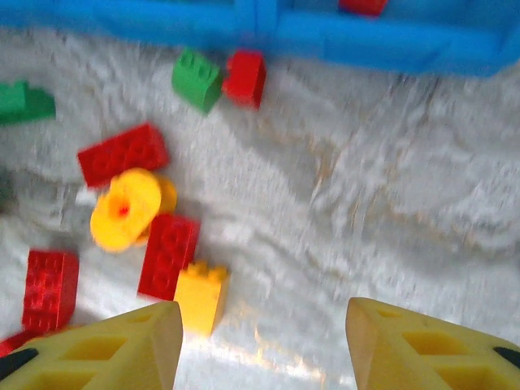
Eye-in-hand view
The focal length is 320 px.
To get the red cube lego at x=51, y=282 farther from the gripper, should someone slide it right or left in the camera image?
=> left
Within the frame, could more equal-width items be lined up side by side to the right of the blue bin at x=459, y=36 than to its left?
=> no
